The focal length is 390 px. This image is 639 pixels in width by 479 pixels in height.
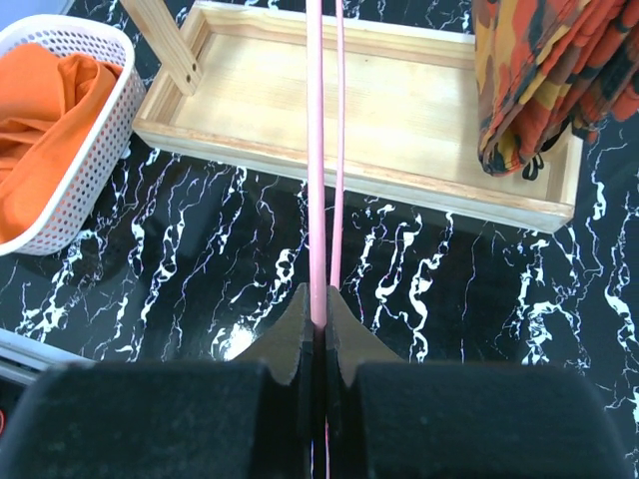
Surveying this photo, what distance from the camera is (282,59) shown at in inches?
23.52

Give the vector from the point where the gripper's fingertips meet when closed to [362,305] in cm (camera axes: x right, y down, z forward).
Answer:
(4.9, 5.5, 32.1)

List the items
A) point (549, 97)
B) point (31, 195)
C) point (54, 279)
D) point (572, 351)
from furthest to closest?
point (54, 279) → point (31, 195) → point (572, 351) → point (549, 97)

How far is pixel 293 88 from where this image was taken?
1.897 feet

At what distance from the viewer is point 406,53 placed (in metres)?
0.556

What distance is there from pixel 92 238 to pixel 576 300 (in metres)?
0.626

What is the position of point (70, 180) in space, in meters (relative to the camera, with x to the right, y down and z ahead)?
(-0.311, -0.078, 0.476)

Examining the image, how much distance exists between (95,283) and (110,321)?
6.0cm

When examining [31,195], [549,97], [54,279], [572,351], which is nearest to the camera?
[549,97]

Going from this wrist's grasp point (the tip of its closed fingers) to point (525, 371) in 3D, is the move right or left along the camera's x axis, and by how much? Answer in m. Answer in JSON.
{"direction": "right", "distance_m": 0.019}

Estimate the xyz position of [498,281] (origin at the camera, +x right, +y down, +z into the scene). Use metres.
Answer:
(0.207, 0.045, 0.460)

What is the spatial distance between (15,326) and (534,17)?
666 millimetres

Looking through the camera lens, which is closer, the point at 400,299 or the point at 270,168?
the point at 400,299

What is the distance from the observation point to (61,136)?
1.556 feet

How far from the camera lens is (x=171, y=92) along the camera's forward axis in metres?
0.570

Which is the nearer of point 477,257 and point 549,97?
point 549,97

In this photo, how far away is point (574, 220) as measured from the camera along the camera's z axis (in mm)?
472

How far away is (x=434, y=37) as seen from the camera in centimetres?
52.2

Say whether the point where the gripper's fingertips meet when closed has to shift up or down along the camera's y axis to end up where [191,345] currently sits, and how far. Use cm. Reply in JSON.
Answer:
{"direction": "down", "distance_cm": 10.6}

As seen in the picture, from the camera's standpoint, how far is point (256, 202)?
20.92 inches

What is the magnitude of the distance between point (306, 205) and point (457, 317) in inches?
9.29

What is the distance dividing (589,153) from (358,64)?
0.336 metres

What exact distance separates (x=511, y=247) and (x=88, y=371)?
503 mm

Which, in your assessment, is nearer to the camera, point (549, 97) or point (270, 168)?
point (549, 97)

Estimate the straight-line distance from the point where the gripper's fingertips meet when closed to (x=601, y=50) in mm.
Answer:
249

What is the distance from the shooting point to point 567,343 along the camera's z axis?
0.430 meters

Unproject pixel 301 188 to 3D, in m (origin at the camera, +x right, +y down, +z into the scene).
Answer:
(-0.030, -0.075, 0.530)
